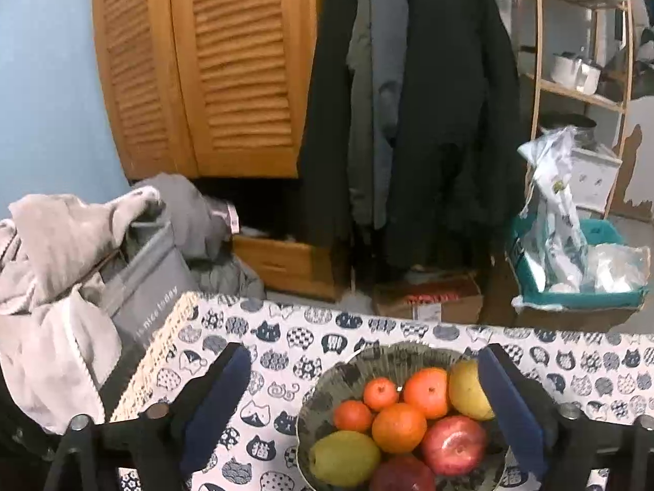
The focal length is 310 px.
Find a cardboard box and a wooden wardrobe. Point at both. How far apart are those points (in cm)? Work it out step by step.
Cardboard box: at (471, 296), depth ≈ 80.9 cm
Wooden wardrobe: at (176, 99), depth ≈ 64.1 cm
Difference in the image plane ≈ 94.1 cm
Depth difference = 80.9 - 64.1 = 16.8 cm
Straight-line distance = sqrt(difference in the image plane^2 + depth difference^2) = sqrt(94.1^2 + 16.8^2) = 95.6 cm
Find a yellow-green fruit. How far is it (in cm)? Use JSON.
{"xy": [343, 459], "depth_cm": 27.6}
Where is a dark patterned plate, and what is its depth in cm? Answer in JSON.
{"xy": [397, 362], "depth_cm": 42.1}
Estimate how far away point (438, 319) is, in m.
0.798
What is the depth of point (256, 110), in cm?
64.3
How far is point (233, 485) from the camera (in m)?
0.286
